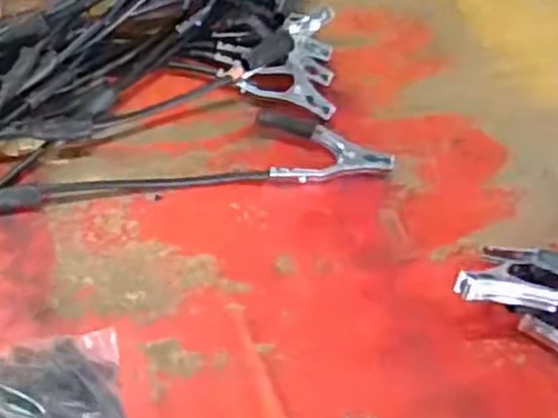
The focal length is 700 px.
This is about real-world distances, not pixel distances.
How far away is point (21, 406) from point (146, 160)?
0.326 metres

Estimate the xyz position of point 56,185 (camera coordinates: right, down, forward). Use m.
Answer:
(-0.228, -0.024, 0.688)

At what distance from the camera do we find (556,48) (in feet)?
3.292

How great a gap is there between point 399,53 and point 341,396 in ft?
1.454

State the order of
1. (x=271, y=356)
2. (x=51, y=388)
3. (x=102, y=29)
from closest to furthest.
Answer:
(x=51, y=388)
(x=271, y=356)
(x=102, y=29)

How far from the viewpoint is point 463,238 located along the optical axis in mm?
776

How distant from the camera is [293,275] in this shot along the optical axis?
0.707m

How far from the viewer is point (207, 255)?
0.689 m

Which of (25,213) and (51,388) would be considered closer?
(51,388)

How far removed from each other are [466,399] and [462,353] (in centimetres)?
4.5

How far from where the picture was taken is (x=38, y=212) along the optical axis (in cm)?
66.5

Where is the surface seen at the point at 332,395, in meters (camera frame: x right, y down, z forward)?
(0.040, 0.163, 0.645)

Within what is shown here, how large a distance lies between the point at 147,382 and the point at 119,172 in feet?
0.747

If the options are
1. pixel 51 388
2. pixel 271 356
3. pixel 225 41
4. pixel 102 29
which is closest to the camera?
pixel 51 388

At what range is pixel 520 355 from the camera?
0.717m

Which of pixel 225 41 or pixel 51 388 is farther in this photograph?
pixel 225 41

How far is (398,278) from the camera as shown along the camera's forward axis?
741 millimetres

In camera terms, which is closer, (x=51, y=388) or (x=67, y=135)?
(x=51, y=388)

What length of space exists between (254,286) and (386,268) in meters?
0.139

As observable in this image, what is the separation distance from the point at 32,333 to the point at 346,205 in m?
0.352

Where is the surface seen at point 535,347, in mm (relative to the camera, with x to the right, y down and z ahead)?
(223, 127, 724)

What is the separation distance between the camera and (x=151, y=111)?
77.1cm

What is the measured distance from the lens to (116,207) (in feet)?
2.285
